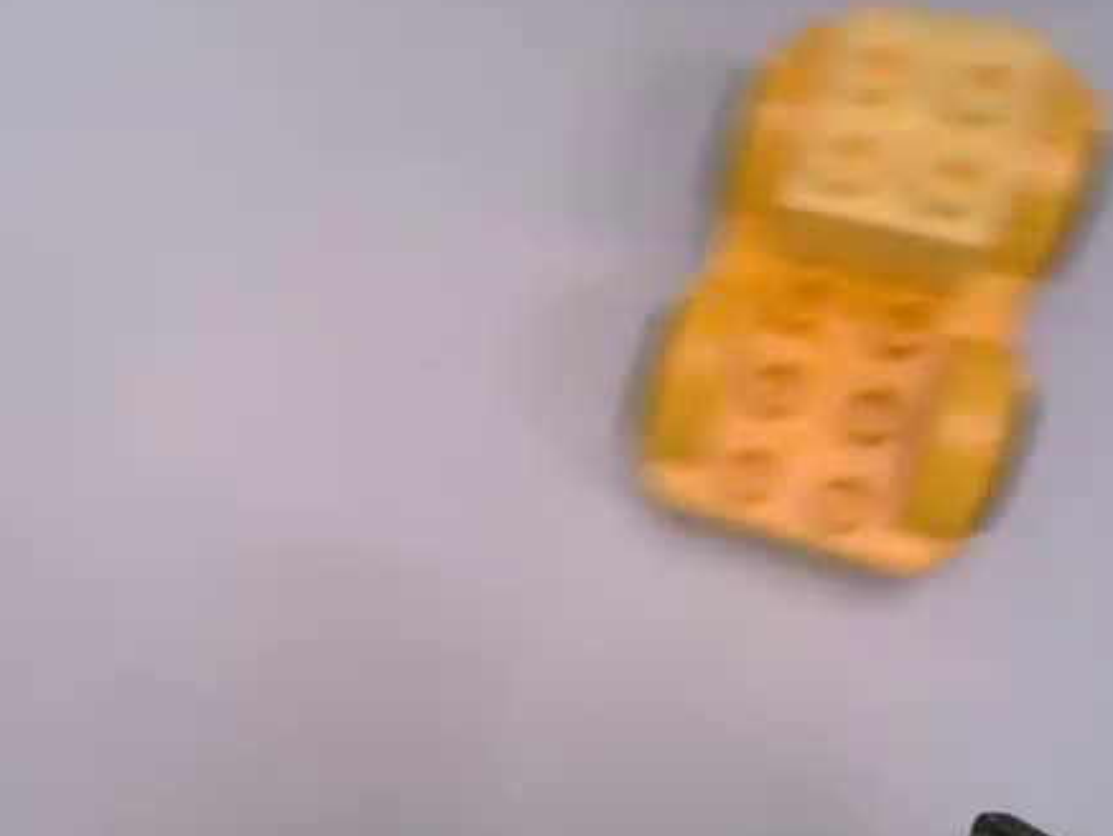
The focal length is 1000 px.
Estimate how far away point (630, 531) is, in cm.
19.7
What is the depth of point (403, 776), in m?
0.198
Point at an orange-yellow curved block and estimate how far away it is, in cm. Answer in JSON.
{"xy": [839, 383], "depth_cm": 17.2}
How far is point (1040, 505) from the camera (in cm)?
18.1
